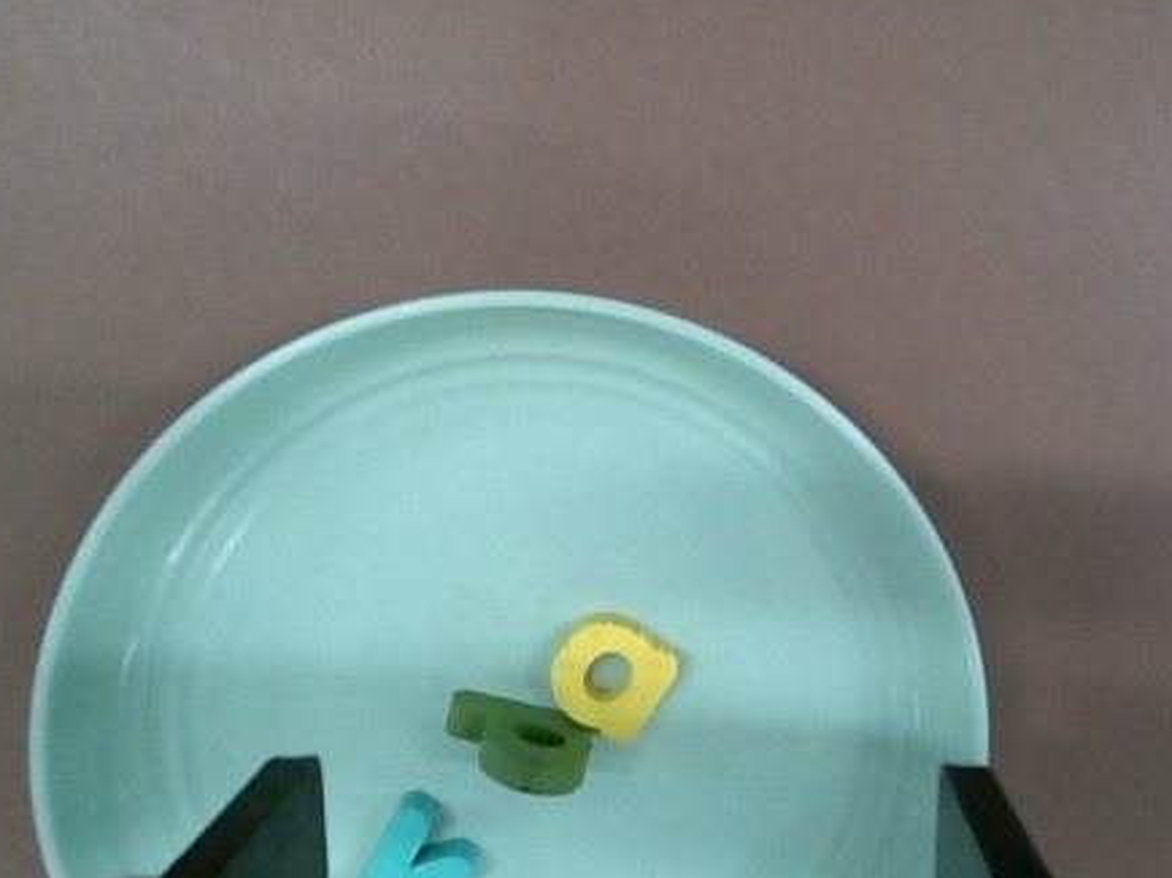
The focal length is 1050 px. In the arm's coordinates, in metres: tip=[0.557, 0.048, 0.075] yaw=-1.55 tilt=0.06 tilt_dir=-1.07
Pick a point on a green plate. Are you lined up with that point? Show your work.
Green plate: at (247, 541)
Going straight down, the gripper lands at: (640, 646)
Gap right in the image ≈ -0.085 m
Gap up in the image ≈ 0.027 m
Image right, in the arm's axes = (cos(yaw), sin(yaw)) = (cos(-1.55), sin(-1.55)) = (0.021, -1.000)
Image up, in the arm's axes = (-sin(yaw), cos(yaw)) = (1.000, 0.021)
Move = gap right × image right + gap up × image up = -0.085 × (0.021, -1.000) + 0.027 × (1.000, 0.021) = (0.025, 0.086) m
Target = tip + move = (0.557, 0.048) + (0.025, 0.086) = (0.582, 0.134) m
Distance to move = √(0.025² + 0.086²) = 0.090 m
Lined up (within 0.02 m)? 0.090 ≥ 0.02, so no
